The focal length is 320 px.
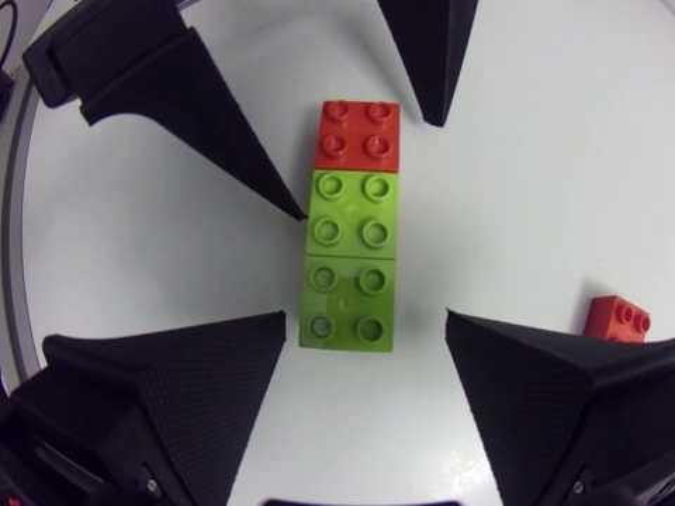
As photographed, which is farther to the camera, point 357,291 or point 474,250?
point 474,250

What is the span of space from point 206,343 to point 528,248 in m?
0.14

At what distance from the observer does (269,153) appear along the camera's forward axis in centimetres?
14.7

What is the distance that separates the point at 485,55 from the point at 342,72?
89 mm

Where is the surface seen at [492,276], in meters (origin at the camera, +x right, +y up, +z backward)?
(0.068, -0.011, -0.129)

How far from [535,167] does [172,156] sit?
0.19 m

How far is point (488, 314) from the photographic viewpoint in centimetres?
12.6

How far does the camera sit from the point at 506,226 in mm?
132

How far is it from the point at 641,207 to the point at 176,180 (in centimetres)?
26.9

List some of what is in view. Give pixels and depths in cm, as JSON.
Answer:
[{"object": "outer green brick", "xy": [349, 304], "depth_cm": 11.0}]

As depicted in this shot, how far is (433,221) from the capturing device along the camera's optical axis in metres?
0.14

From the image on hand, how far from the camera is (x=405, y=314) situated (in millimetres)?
129

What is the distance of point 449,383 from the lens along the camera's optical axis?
0.402ft

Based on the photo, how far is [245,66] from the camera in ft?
0.53

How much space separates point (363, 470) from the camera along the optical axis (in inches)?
4.65

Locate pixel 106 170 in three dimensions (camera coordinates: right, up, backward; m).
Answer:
(-0.145, 0.048, -0.156)

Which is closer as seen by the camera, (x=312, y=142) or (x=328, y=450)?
(x=328, y=450)
